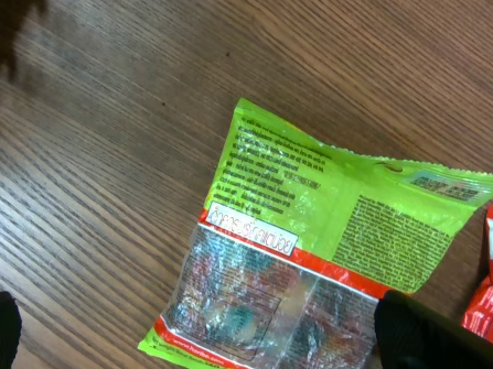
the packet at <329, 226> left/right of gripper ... Right.
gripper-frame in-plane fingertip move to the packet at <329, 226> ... 6.9 cm right, then 3.1 cm down.
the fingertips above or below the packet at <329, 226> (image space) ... Below.
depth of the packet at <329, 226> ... 19.0 cm.
